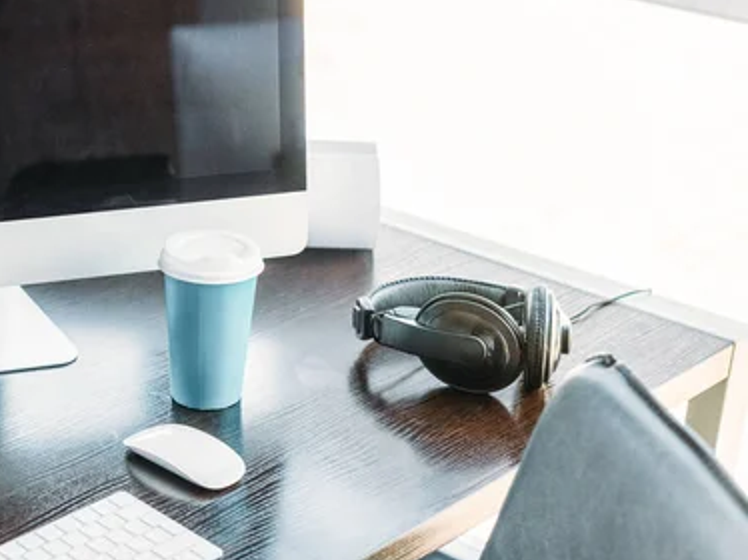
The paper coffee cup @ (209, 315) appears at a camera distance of 5.5 ft.
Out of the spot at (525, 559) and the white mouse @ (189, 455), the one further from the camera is the white mouse @ (189, 455).
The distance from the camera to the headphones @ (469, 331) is 5.6 ft.
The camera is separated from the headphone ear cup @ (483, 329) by 5.6 ft.
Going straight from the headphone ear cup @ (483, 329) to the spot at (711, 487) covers 1.6 ft.
